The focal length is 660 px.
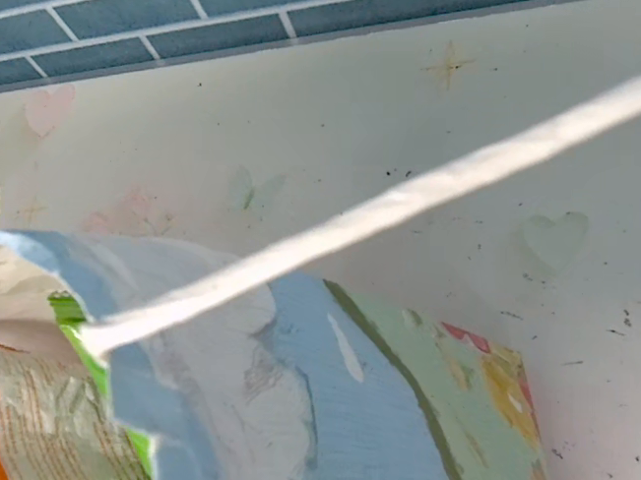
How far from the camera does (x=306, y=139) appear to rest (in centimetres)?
47.5

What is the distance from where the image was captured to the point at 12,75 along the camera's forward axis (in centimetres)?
62.8

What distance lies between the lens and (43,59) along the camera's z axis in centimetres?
60.5

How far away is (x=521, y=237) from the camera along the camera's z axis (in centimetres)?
39.3

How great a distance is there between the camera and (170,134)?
1.699 ft

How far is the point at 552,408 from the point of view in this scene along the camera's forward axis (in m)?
0.343

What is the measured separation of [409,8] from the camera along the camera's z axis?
51.1 centimetres

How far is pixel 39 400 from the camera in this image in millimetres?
165

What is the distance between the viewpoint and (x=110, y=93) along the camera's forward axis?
1.832 ft
